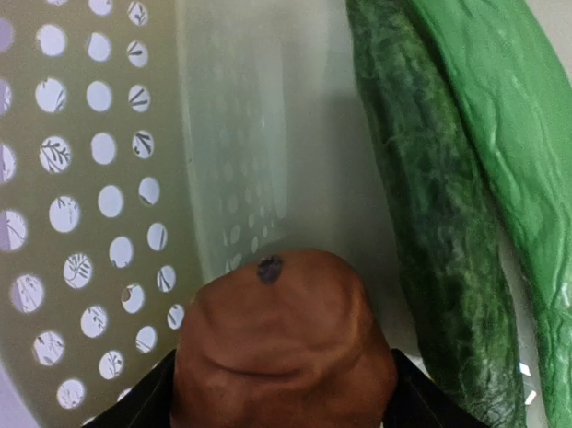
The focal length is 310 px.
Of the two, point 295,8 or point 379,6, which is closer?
point 379,6

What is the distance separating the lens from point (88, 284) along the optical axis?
0.232 feet

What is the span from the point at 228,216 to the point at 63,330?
6.6cm

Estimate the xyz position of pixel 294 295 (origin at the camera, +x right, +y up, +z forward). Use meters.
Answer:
(0.002, -0.019, 0.072)

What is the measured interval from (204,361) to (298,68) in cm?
8.5

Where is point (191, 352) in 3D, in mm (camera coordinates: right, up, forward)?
(-23, -34, 69)

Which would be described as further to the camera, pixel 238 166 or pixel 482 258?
pixel 238 166

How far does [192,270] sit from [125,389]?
0.050m

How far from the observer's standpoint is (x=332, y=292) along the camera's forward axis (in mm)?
72

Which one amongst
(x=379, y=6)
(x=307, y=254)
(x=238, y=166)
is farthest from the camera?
(x=238, y=166)

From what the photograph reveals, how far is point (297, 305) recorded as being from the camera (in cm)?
7.1

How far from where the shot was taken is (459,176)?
61mm

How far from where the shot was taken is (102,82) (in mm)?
73

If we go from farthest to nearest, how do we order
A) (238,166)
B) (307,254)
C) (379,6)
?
1. (238,166)
2. (307,254)
3. (379,6)

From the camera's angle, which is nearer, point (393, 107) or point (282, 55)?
point (393, 107)

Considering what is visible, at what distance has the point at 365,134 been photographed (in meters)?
0.089

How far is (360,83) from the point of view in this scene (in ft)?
0.225

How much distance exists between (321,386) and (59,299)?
0.216 ft

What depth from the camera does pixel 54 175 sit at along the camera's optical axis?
62mm

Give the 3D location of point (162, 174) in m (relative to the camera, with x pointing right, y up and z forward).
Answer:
(-0.041, 0.013, 0.099)

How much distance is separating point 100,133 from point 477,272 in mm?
103

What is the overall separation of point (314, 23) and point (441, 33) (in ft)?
0.148

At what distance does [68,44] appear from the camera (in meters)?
0.061
